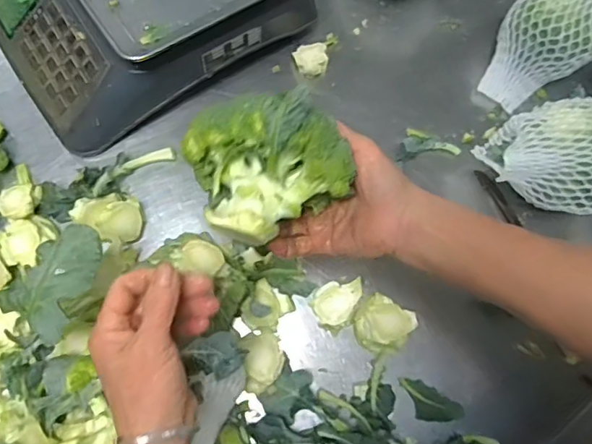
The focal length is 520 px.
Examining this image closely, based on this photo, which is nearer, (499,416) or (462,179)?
(499,416)

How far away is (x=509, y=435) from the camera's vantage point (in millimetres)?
537

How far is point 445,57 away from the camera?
0.649m

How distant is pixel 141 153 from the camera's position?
589 mm

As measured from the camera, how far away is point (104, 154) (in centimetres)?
58.4

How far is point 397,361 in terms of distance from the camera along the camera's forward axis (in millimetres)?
547

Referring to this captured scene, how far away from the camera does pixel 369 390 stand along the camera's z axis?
1.747 feet

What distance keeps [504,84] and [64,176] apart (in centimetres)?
52.3

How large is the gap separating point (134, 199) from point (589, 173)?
17.85 inches

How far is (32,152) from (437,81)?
0.489 metres

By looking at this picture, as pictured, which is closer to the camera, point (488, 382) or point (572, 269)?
point (572, 269)

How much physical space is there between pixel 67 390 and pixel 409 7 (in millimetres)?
578

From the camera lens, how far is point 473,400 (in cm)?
54.9

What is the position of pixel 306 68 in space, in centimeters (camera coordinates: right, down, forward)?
(1.2, -18.6, 60.9)

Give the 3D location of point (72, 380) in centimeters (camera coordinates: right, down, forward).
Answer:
(-18.2, 12.6, 43.2)

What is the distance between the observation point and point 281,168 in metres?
0.362

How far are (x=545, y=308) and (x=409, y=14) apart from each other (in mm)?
436

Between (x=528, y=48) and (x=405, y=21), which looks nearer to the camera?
(x=528, y=48)

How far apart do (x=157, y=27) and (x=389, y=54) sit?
0.289m

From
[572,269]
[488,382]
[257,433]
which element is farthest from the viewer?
[488,382]

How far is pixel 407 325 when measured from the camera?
527 mm

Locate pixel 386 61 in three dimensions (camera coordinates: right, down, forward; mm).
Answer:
(112, -203, 636)

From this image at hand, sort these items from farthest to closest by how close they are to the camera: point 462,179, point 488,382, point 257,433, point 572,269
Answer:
point 462,179 → point 488,382 → point 257,433 → point 572,269
